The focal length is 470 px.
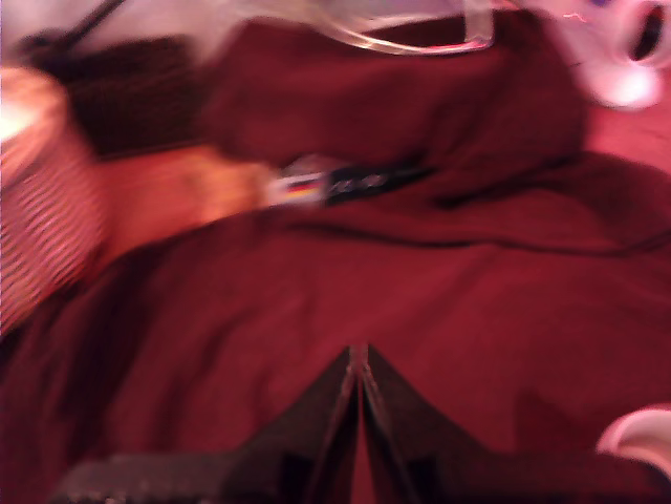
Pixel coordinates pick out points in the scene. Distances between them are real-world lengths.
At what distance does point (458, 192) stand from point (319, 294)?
0.481ft

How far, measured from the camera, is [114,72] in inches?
16.79

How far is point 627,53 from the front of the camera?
52.2 centimetres

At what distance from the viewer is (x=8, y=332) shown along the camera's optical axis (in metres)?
0.304

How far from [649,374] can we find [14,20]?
57.3cm

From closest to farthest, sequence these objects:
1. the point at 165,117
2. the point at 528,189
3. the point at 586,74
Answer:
the point at 528,189, the point at 165,117, the point at 586,74

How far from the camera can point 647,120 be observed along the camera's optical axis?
0.544 metres

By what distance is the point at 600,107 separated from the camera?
55.9cm

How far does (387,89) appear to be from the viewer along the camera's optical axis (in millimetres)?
341

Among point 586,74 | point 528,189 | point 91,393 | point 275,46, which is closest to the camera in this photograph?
point 91,393

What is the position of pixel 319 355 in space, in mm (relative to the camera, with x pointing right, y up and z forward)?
(-13, -67, 318)

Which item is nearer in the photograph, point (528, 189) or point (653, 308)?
point (653, 308)

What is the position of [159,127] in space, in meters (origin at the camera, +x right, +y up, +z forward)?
(-0.170, 0.122, 0.451)

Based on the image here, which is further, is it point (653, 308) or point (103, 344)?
point (653, 308)

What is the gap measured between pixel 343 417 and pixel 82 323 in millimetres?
259

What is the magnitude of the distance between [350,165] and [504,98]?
12.8 centimetres

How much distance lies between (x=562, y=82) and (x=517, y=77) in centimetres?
3.4

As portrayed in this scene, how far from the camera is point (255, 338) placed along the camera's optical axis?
1.073 feet

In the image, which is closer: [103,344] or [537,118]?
[103,344]

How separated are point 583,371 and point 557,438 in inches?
2.20

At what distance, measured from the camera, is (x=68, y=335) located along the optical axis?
28.5 cm

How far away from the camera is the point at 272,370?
1.021 feet

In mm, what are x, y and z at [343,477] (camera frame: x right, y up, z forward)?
(1, -44, 94)
